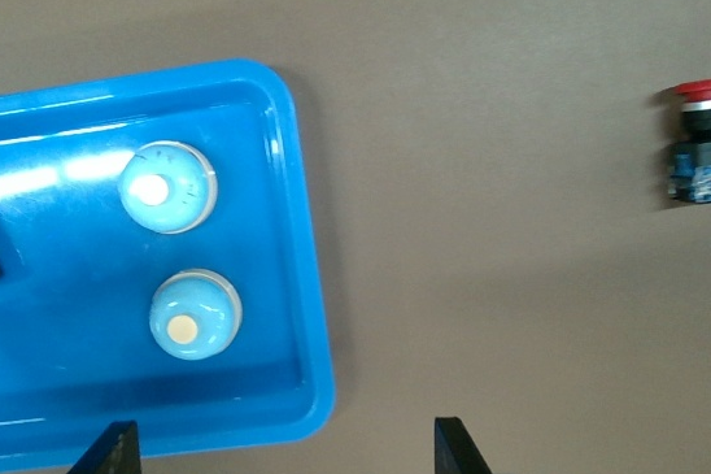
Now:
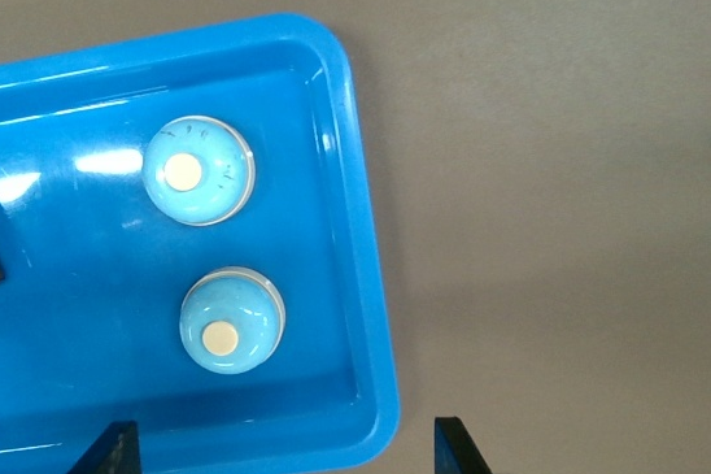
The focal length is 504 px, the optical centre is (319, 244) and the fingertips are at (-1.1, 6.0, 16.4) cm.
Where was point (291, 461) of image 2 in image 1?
[243, 434]
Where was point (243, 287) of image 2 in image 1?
[203, 286]
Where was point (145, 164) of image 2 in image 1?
[122, 181]
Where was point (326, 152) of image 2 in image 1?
[275, 173]
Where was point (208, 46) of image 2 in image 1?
[175, 85]
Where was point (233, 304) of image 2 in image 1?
[194, 301]
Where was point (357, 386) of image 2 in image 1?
[302, 371]
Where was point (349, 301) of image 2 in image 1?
[295, 299]
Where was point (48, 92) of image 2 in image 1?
[42, 118]
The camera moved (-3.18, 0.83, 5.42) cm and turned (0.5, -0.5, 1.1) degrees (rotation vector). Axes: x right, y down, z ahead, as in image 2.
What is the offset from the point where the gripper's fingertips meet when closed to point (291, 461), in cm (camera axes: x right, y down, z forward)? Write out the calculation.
In image 1: (243, 434)
Lens distortion: small
Without the rotation = (243, 434) rotated by (-0.5, 0.5, -1.1) degrees = (251, 440)
Shift in x = 251 - 291 = -40 px
Pixels from centre = 251 - 319 = -68 px
Depth = (focal length · move right - pixels from centre · move ahead) / shift = (504 · (-3.18) - (-68) · 5.42) / (-40) = (-1602.72 - (-368.56)) / (-40) = -1234.16 / (-40) = 30.9 cm
Right of the camera = (x - centre x) · depth / focal length = (291 - 319) · 30.9 / 504 = -1.7 cm
Down from the camera = (y - centre y) · depth / focal length = (461 - 244) · 30.9 / 504 = 13.3 cm
Offset = (right, down, depth) - fingertips = (-1.7, 13.3, 30.9) - (-1.1, 6.0, 16.4) = (-0.6, 7.3, 14.5) cm
Between the fingers? no
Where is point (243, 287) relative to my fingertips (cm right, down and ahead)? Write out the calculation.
In image 1: (203, 286)
Lens distortion: small
Without the rotation = (203, 286) rotated by (-0.5, 0.5, -1.1) degrees = (208, 293)
Shift in x = 208 - 243 = -35 px
Pixels from centre = 208 - 319 = -111 px
Depth = (focal length · move right - pixels from centre · move ahead) / shift = (504 · (-3.18) - (-111) · 5.42) / (-35) = (-1602.72 - (-601.62)) / (-35) = -1001.1 / (-35) = 28.6 cm
Right of the camera = (x - centre x) · depth / focal length = (243 - 319) · 28.6 / 504 = -4.3 cm
Down from the camera = (y - centre y) · depth / focal length = (287 - 244) · 28.6 / 504 = 2.4 cm
Offset = (right, down, depth) - fingertips = (-4.3, 2.4, 28.6) - (-1.1, 6.0, 16.4) = (-3.2, -3.6, 12.2) cm
Between the fingers? no
